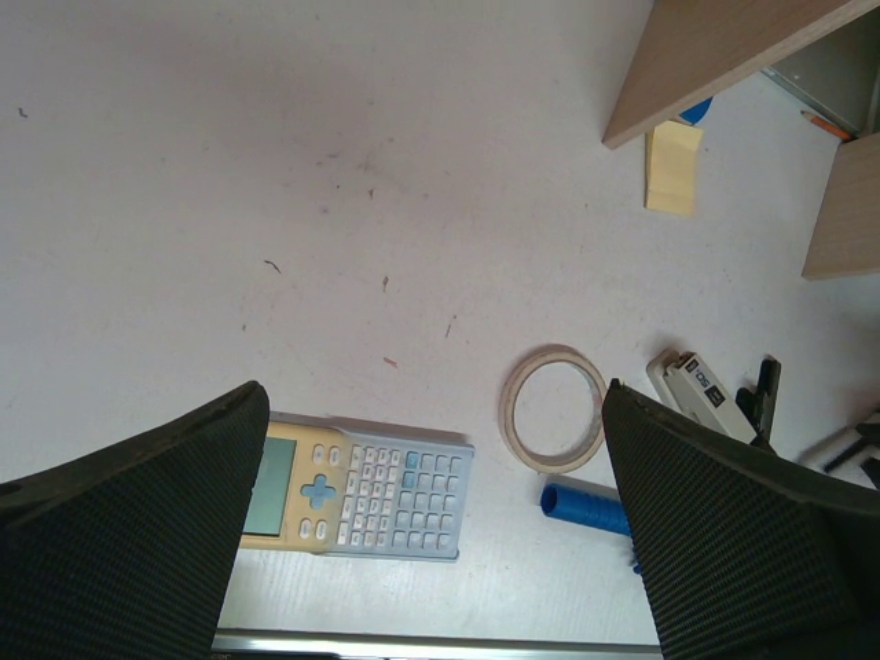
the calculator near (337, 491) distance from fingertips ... 0.222 metres.
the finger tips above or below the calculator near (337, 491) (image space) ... Above.
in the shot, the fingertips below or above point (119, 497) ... Above.
